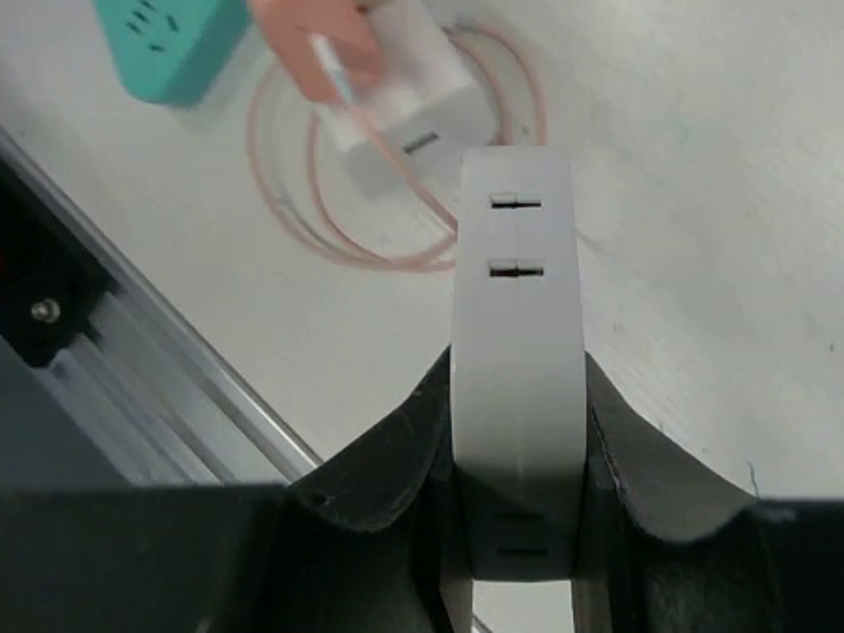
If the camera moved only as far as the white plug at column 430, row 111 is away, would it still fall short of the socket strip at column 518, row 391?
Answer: No
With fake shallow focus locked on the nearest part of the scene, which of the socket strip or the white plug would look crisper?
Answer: The socket strip
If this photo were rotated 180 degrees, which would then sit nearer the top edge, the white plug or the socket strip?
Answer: The socket strip
